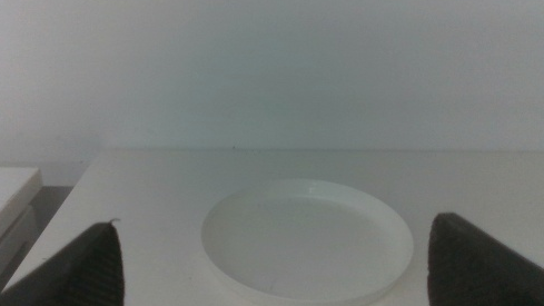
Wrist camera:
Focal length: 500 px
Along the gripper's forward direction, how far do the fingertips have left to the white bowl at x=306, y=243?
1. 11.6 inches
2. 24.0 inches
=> 1.
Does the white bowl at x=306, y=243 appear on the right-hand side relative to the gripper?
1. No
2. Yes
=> 2.
